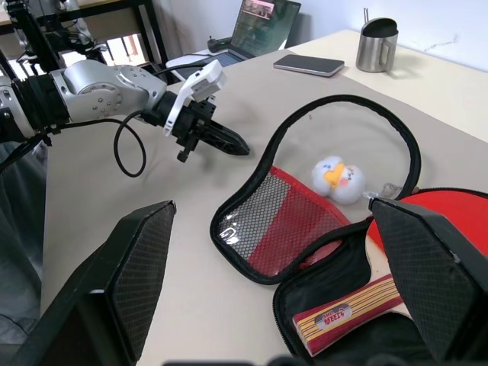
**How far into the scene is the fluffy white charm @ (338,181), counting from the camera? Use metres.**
0.335 metres

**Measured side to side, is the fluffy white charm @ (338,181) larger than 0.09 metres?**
Nope

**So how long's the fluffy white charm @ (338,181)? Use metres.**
0.059 metres

